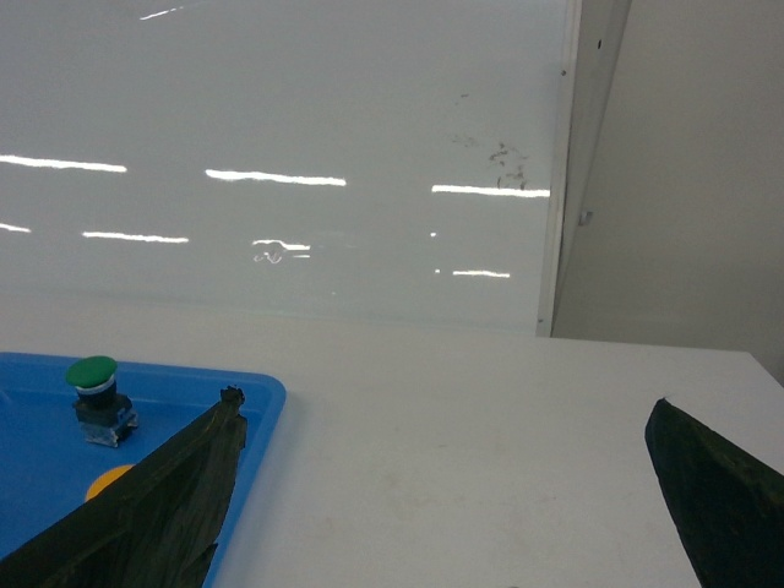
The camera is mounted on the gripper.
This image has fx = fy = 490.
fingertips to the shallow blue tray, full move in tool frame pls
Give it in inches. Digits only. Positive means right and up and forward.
[-11.6, -10.1, +7.9]
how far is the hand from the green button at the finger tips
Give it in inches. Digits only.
15.9
